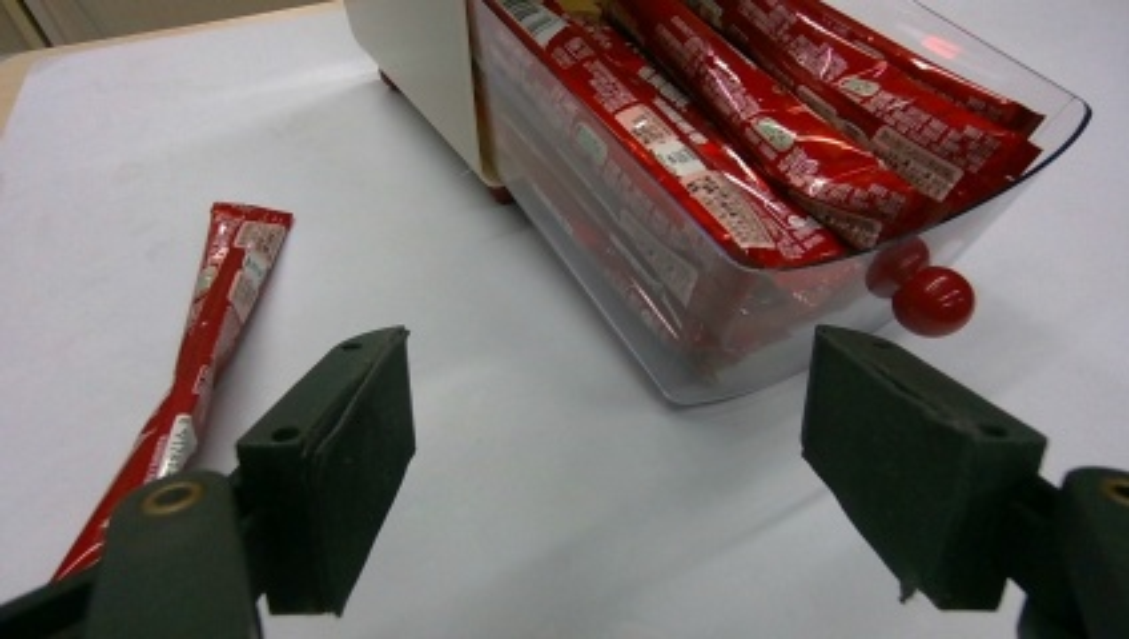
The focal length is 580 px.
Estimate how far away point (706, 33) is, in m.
0.177
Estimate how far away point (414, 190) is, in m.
0.236
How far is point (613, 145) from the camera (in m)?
0.131
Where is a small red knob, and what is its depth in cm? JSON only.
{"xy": [935, 299], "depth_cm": 13.7}
